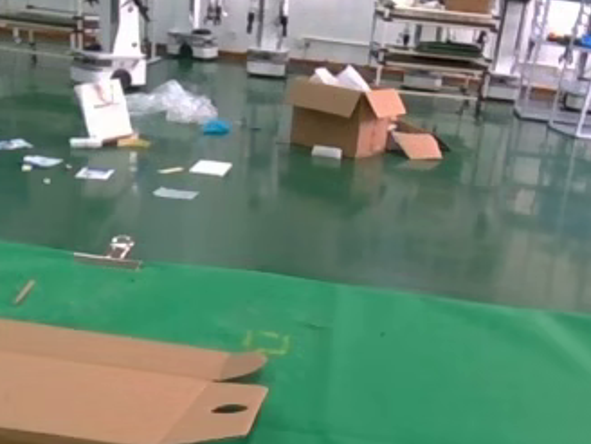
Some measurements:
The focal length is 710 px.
Depth estimate for the surface at (x=60, y=168), please. A rough figure will do. Reply in plain English.
Estimated at 3.5 m.

Work out how far the surface at (x=323, y=129) is from the camera's viewpoint. A rough figure will do. Reply in plain English.
Depth: 4.3 m.

Quick one: depth of the surface at (x=539, y=408)? A rough figure will do. Reply in plain English.
It's roughly 0.6 m from the lens.

Which is nearer to us in this shot, the surface at (x=128, y=67) or the surface at (x=325, y=331)? Reply in plain English.
The surface at (x=325, y=331).

Roughly how far is the surface at (x=128, y=67) from the surface at (x=60, y=168) in the actual scene? A rough figure will do. Reply in plain English.
About 2.2 m apart.

The surface at (x=119, y=60) is how far from the camera? A rough figure will do. Reply in plain English.
5.4 m or so.

Has the surface at (x=429, y=92) got more than 4 m of space between it and the camera? Answer yes or no.
Yes

